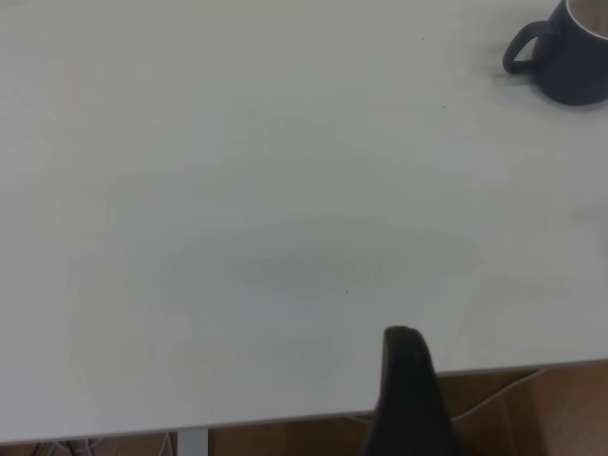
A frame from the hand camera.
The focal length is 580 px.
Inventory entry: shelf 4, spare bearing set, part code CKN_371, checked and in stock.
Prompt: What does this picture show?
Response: A mostly bare white tabletop seen from above, with a dark mug partly in view at the top right and a black object poking in at the bottom.

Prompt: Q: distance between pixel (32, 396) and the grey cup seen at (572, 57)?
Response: approximately 52.9 centimetres

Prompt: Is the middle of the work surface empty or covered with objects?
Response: Empty

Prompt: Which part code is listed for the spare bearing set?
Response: The part code listed is CKN_371.

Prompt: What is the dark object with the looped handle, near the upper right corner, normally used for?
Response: Drinking hot beverages

